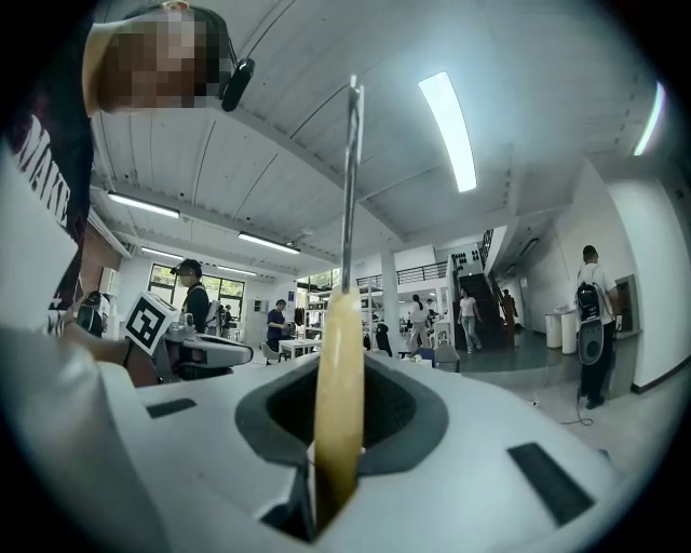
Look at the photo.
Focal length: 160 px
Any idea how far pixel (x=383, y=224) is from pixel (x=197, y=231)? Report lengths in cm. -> 374.7 cm
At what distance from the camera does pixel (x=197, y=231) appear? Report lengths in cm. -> 268.7 cm
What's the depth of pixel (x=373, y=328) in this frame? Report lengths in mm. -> 2774 mm
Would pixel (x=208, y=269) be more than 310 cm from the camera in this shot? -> yes
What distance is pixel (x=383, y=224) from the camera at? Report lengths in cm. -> 246.4 cm
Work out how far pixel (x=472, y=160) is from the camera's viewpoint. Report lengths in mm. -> 997 mm
